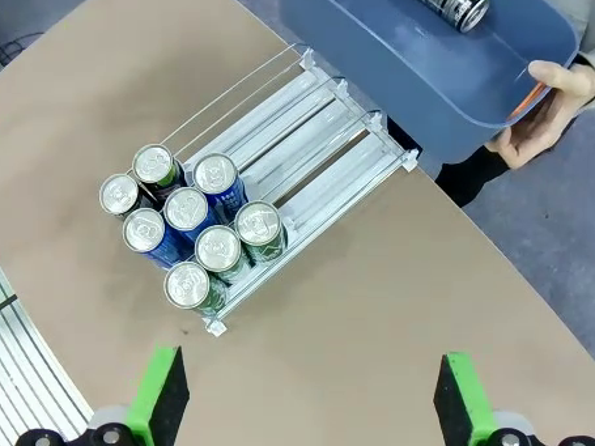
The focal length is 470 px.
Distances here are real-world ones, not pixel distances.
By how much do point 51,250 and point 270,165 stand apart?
0.365m

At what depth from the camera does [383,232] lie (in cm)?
65.7

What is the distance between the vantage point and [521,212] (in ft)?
5.292

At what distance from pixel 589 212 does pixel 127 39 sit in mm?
1703

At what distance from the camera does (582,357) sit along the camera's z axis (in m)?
0.602

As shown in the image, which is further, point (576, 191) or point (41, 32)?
point (41, 32)

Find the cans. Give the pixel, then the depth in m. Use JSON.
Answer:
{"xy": [188, 233], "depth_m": 0.523}

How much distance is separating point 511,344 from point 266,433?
36.9 cm

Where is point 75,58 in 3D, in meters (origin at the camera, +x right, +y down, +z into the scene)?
(-0.402, -0.299, 0.750)

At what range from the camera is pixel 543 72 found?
35.7 centimetres

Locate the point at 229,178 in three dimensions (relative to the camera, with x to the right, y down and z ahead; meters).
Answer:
(-0.078, -0.051, 0.531)

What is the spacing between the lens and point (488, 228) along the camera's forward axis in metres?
1.602

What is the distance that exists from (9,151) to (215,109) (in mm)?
377

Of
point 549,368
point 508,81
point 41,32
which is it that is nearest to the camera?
point 508,81

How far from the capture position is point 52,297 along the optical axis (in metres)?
0.645

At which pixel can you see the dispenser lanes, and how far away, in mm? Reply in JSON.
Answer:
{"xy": [305, 127], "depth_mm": 692}

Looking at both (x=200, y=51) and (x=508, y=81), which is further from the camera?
(x=200, y=51)

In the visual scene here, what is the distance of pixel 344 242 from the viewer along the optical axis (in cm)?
65.4

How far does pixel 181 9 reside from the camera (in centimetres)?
76.6
